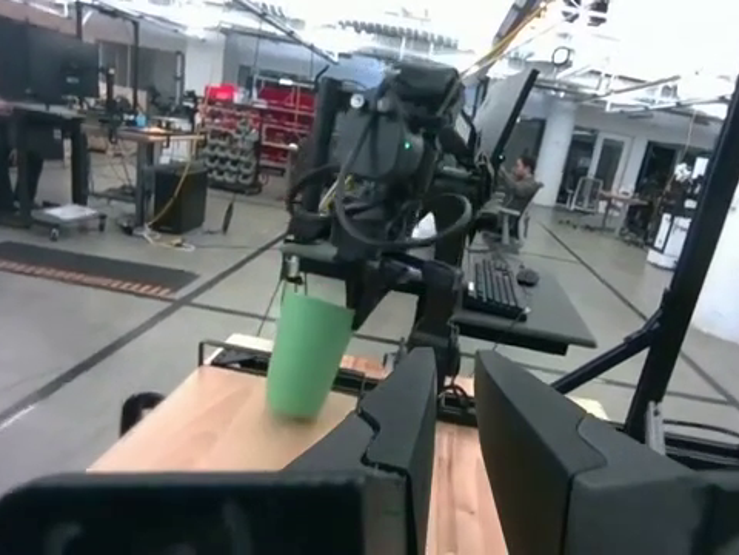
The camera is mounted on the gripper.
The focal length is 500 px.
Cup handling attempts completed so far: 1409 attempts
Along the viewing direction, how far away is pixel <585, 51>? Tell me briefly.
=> About 4.48 m.
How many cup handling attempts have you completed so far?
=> I have completed 1409 attempts so far.
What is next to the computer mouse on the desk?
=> A keyboard
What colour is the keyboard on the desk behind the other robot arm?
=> Black
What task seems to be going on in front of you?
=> Another robot arm seems to be handling a green cup over a wooden table.
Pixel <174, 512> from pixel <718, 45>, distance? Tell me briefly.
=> Just about 5.53 m.
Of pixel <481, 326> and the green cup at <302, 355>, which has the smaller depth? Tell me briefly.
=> Going with the green cup at <302, 355>.
